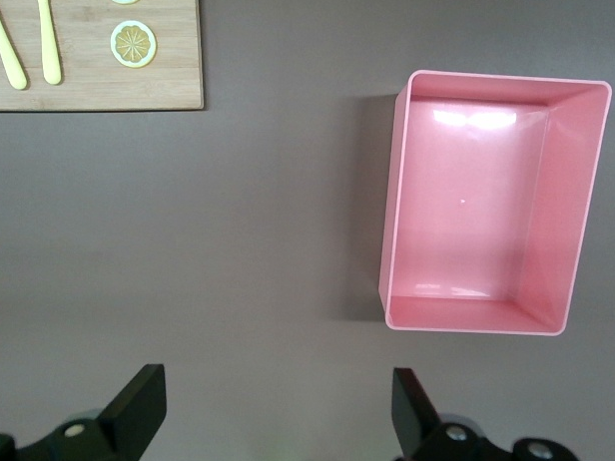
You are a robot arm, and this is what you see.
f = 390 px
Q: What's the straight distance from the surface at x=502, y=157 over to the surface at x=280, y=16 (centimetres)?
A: 37.2 centimetres
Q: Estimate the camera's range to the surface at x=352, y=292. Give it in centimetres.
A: 59.9 centimetres
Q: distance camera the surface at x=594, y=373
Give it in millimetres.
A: 626 millimetres
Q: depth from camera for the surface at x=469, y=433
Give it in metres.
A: 0.102 metres
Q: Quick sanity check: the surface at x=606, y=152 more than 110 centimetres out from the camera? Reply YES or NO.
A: NO
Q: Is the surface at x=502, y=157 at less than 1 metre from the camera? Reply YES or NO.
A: YES
